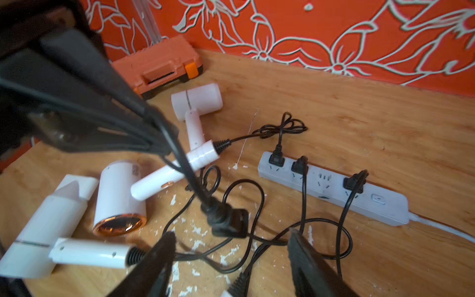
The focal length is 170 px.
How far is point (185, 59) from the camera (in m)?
0.514
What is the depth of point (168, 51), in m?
0.554
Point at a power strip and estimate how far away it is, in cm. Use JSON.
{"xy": [380, 203], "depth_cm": 25.9}
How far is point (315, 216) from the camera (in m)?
0.287
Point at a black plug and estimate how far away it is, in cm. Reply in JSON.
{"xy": [299, 165], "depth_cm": 29.5}
